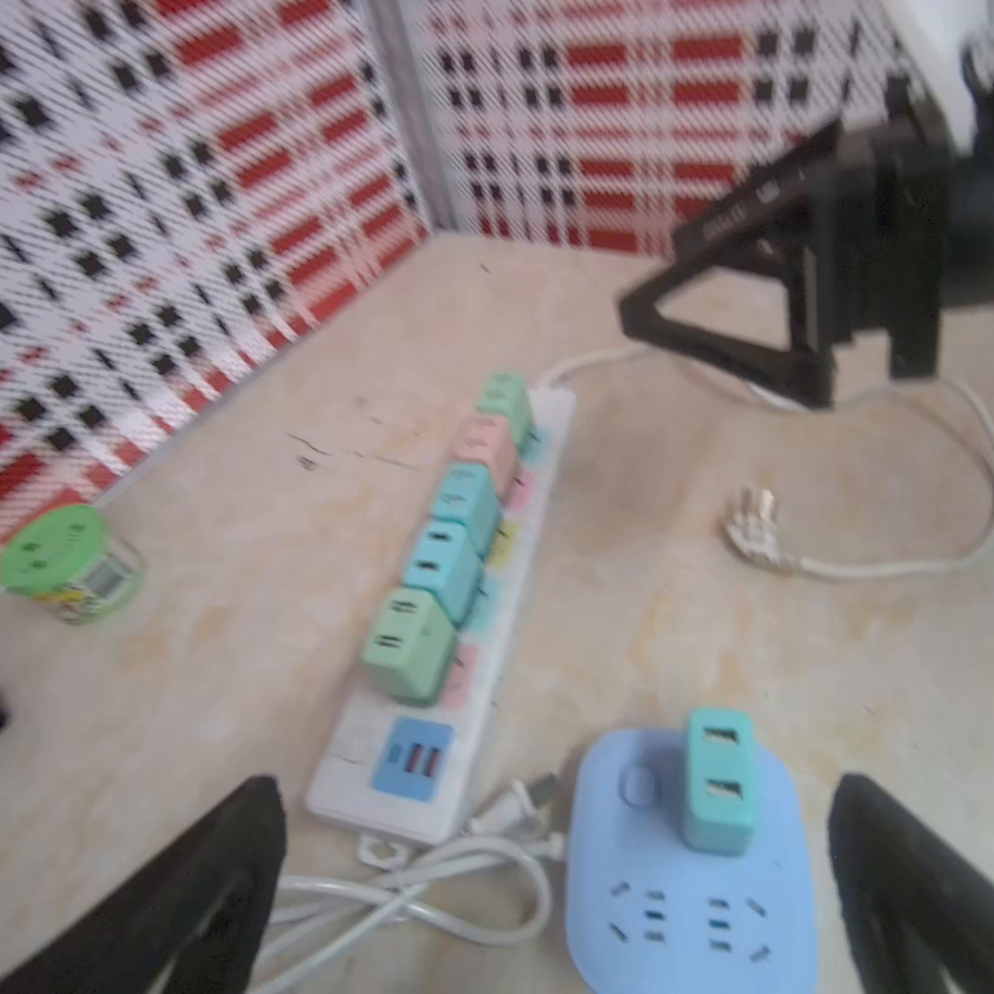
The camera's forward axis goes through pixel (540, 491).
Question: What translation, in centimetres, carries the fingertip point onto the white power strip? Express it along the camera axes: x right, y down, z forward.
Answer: [-7.9, 8.2, 17.6]

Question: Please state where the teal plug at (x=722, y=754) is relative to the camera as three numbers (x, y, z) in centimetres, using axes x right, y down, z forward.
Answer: [6.5, 9.6, 21.7]

